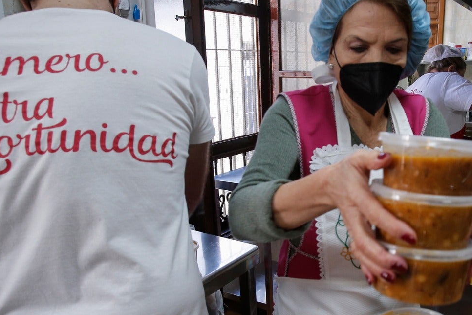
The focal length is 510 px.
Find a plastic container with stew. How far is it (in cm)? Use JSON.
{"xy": [433, 164], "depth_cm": 56.8}
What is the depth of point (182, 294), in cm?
93.5
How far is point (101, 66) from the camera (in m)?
0.844
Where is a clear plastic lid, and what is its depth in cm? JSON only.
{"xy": [424, 197], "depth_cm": 56.9}
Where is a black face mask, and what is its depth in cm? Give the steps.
Pixel: (369, 82)
Endpoints: (339, 80), (397, 83)
Size in pixels = sqrt((397 - 339)^2 + (83 - 80)^2) = 58 px
Real size: about 11.1 cm
Distance = focal length * real size / size in pixels = 510 * 11.1 / 58 = 97.6 cm
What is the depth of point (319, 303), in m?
1.038
